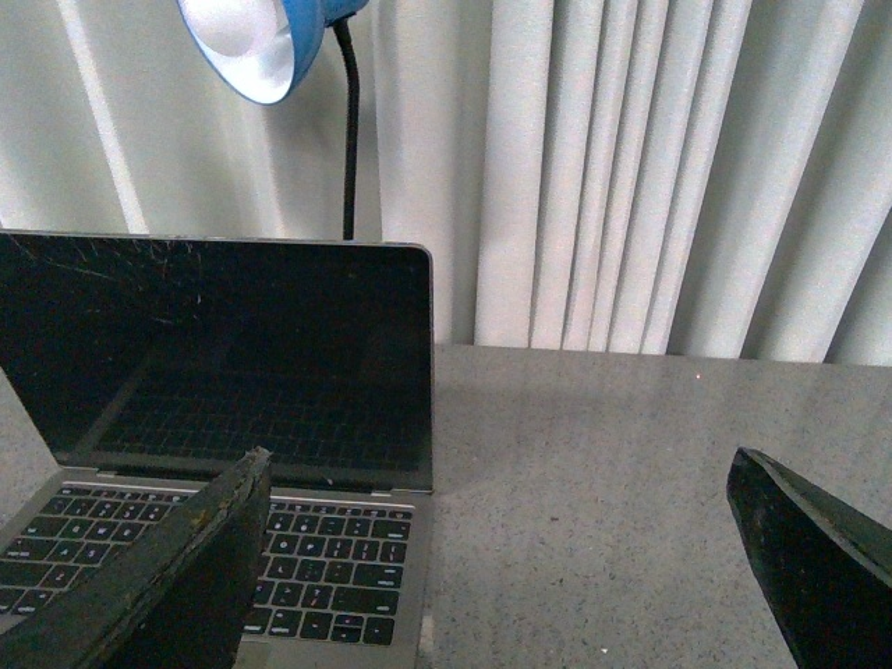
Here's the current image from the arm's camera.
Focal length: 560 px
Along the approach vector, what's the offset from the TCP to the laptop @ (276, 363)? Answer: 229 mm
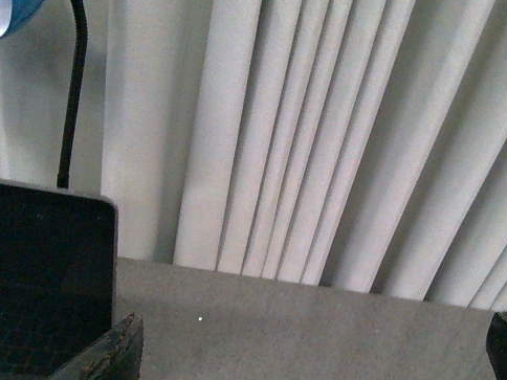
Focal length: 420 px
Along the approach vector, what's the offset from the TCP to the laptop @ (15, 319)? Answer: 170 mm
